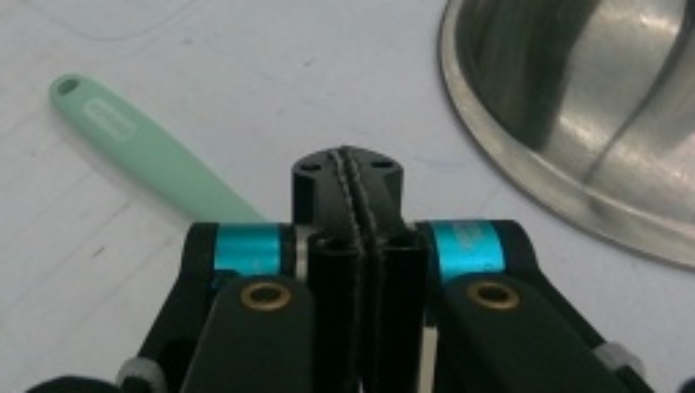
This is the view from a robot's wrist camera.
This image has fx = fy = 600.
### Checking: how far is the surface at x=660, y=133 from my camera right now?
It's 0.155 m away.

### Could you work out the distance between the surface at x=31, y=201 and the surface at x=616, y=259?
Looks like 0.157 m.

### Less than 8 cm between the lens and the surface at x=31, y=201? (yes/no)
no

